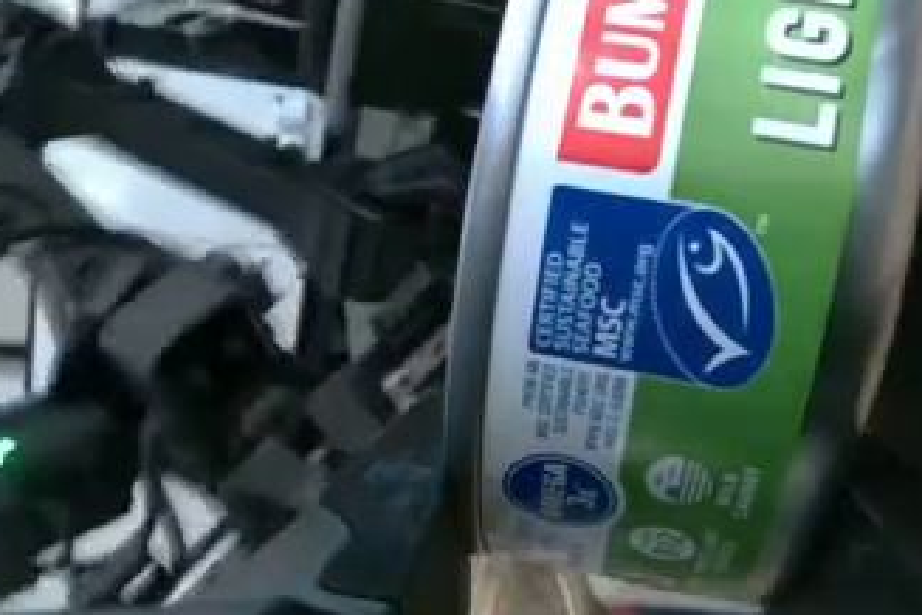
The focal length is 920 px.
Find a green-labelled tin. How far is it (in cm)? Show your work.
Location: (706, 122)
Edge pixels: (475, 179), (907, 244)
Span in pixels = sqrt((907 - 475)**2 + (244 - 179)**2) = 437 px
Real span ~ 3.6 cm
Distance = focal length * real span / span in pixels = 920 * 3.6 / 437 = 7.6 cm
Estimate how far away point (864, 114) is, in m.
0.07
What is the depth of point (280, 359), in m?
0.36
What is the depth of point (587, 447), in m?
0.08
